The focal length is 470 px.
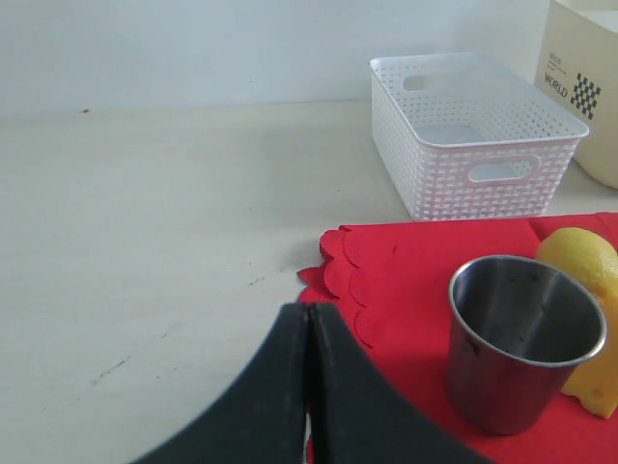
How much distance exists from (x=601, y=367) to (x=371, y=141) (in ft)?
1.143

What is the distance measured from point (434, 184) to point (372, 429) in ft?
1.177

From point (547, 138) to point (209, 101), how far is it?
0.440 m

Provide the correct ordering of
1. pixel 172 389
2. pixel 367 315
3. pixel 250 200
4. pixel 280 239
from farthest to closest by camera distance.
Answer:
1. pixel 250 200
2. pixel 280 239
3. pixel 367 315
4. pixel 172 389

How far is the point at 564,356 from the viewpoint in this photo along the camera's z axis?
0.267 meters

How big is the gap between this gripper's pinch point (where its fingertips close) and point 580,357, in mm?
177

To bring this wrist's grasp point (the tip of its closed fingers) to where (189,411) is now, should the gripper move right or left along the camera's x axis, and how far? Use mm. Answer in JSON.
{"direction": "left", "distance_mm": 74}

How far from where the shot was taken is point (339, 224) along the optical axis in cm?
44.4

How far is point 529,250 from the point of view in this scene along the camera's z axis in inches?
15.67

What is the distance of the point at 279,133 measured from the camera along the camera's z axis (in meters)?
0.593

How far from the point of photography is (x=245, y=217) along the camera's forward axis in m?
0.456

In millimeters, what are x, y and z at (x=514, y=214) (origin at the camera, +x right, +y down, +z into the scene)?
(191, 3, 441)

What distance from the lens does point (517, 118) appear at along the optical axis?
0.497 meters

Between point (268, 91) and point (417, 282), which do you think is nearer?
point (417, 282)

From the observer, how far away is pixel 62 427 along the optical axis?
29.1cm

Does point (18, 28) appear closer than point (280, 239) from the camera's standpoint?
No

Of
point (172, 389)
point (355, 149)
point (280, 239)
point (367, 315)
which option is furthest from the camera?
point (355, 149)

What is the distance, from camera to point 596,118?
0.483 m

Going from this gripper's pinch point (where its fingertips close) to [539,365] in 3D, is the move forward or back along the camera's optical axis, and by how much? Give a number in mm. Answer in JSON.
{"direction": "forward", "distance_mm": 106}

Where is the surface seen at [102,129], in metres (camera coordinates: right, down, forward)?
(-0.261, -0.104, 0.612)

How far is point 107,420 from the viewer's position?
0.293 meters

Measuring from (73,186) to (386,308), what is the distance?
354 millimetres

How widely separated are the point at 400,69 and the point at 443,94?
66 millimetres

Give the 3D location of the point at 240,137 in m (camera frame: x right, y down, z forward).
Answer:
(-0.082, -0.090, 0.588)

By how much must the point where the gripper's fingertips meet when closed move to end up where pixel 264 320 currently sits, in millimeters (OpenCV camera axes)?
(-34, 50, 233)

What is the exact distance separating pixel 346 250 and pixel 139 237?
190 millimetres

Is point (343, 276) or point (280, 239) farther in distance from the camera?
point (280, 239)
